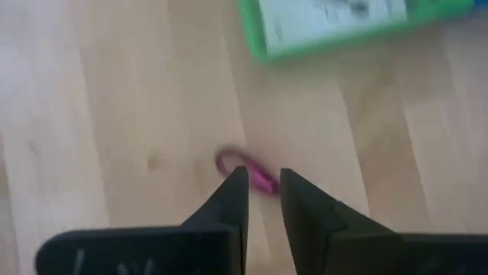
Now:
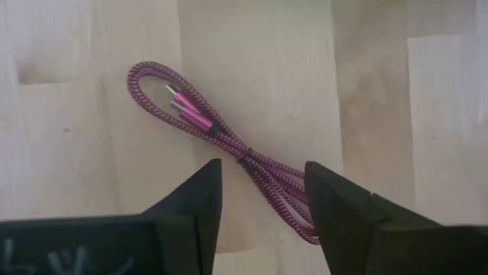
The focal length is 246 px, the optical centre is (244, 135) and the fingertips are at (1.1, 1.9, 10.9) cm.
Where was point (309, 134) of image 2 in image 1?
[340, 185]
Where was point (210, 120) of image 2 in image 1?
[270, 180]
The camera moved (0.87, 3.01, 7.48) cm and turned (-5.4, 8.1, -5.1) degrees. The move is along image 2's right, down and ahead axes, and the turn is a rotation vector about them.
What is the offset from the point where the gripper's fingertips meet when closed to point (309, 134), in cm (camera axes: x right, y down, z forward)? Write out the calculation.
Same point in image 1: (340, 185)
Lens distortion: small
Without the rotation = (340, 185) rotated by (5.4, -8.1, 5.1) degrees = (297, 166)
Parallax in y = 166 − 134 = 32 px
Pixels from centre = 166 − 135 = 31 px
Depth = (focal length × move down − pixels from centre × move ahead) / parallax = (246 × 3.01 − 31 × 7.48) / 32 = (740.46 − 231.88) / 32 = 508.58 / 32 = 15.9 cm
Right of the camera = (x − centre x) × depth / focal length = (309 − 244) × 15.9 / 246 = 4.2 cm
Down from the camera = (y − centre y) × depth / focal length = (134 − 135) × 15.9 / 246 = -0.1 cm
From the fingertips = (right, down, depth) − fingertips = (4.2, -0.1, 15.9) − (1.1, 1.9, 10.9) = (3.1, -2.0, 5.0) cm
Between the fingers? no
